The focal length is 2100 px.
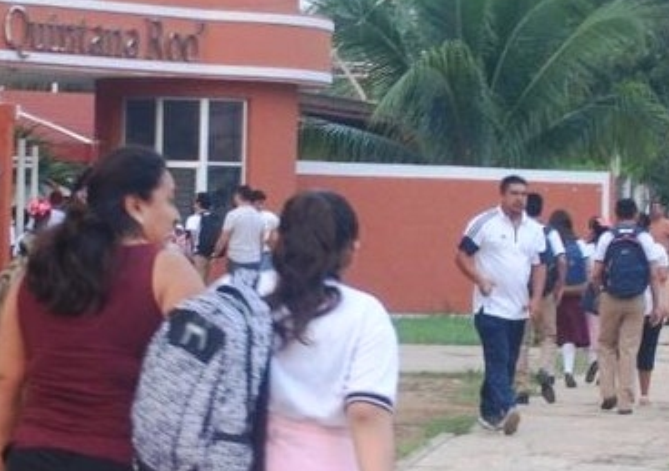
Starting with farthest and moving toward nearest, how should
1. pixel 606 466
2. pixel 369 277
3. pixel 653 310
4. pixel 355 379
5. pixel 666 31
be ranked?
pixel 666 31 > pixel 369 277 > pixel 653 310 > pixel 606 466 > pixel 355 379

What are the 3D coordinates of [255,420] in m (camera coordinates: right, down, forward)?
(-0.19, 0.45, 5.05)

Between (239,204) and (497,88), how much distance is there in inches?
499

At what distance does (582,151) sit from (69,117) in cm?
996

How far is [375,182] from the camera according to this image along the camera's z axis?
1367 inches

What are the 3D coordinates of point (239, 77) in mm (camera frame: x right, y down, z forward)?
(-1421, -2351, 31298)

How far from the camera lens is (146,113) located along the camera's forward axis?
1258 inches

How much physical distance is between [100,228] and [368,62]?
3163 centimetres

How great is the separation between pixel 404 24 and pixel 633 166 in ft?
15.6

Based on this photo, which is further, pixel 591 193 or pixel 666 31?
pixel 666 31

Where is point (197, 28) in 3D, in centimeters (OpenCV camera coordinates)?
(-202, -305, 3103)

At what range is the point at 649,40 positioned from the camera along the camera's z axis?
41648 mm

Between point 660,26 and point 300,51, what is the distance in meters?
13.9

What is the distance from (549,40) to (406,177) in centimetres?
328

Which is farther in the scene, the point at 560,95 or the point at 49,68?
the point at 560,95

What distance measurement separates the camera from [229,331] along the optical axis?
5.03 meters

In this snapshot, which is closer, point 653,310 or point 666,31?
point 653,310

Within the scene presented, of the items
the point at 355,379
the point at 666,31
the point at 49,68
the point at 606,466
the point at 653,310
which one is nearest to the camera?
the point at 355,379

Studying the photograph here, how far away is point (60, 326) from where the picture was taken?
538cm

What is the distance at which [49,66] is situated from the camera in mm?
29665

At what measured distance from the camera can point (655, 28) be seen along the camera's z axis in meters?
42.5

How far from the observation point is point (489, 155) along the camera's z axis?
118ft

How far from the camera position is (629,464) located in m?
14.0
